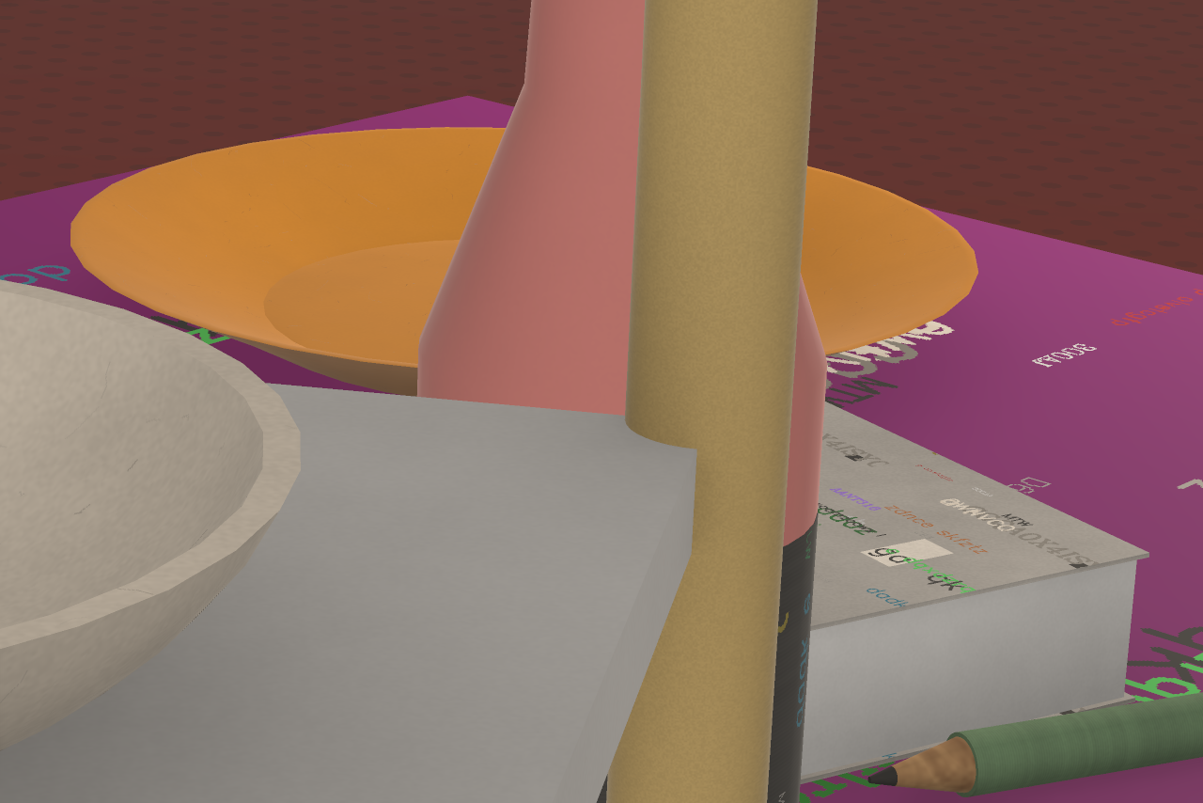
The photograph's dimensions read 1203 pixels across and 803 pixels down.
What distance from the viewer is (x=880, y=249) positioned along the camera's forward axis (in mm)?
1040

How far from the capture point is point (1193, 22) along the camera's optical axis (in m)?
4.81

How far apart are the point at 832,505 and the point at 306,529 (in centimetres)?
44.8

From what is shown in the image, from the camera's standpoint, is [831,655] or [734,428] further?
[831,655]

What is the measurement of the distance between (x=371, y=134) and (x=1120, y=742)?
44.7cm

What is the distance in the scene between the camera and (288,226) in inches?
41.90

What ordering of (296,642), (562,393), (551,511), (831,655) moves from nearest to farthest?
(296,642) → (551,511) → (562,393) → (831,655)

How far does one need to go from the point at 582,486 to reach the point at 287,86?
3915 millimetres

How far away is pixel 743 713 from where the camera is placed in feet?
1.24

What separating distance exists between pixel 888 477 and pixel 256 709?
0.51 m

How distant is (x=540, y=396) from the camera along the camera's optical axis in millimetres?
506

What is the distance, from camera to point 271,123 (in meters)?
4.06

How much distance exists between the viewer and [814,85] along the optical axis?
4.36 meters

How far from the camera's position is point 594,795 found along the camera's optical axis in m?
0.31

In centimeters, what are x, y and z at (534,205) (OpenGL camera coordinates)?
(-0.9, 2.7, -50.9)

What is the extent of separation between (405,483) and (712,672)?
1.67 inches

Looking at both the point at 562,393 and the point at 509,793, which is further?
the point at 562,393

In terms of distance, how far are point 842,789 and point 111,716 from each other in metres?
0.44

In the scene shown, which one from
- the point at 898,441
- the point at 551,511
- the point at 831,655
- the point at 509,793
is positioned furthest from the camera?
the point at 898,441

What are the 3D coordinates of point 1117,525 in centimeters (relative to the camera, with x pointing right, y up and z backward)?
(12.5, -3.0, -87.8)

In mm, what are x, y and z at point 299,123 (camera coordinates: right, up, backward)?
(-339, 312, -4070)

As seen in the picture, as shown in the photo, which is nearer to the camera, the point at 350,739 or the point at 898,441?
the point at 350,739

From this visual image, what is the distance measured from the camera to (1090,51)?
15.128 ft
